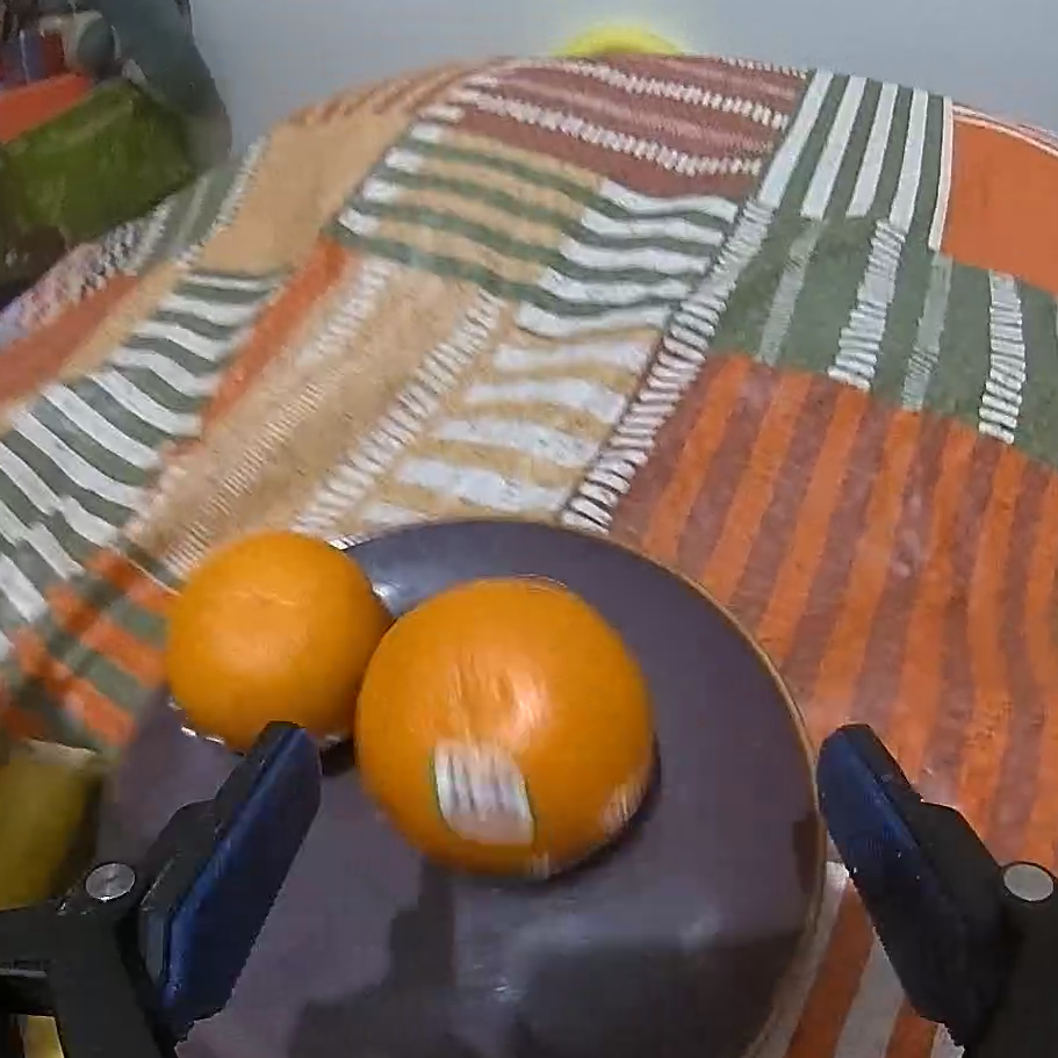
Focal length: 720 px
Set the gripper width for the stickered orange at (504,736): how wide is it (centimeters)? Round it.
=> 6 centimeters
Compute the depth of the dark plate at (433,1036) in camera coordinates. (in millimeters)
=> 138 millimeters
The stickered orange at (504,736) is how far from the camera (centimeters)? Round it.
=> 14 centimeters
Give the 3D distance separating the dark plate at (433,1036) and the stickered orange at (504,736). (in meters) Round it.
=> 0.08 meters
